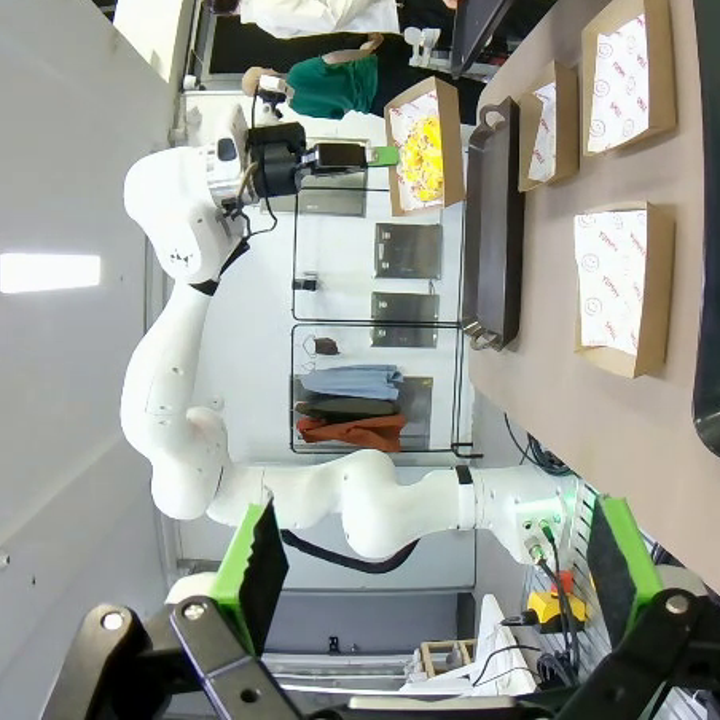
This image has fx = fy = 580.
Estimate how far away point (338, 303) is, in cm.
423.4
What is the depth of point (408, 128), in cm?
62.8
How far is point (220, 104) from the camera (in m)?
4.032
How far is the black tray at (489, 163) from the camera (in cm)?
94.7
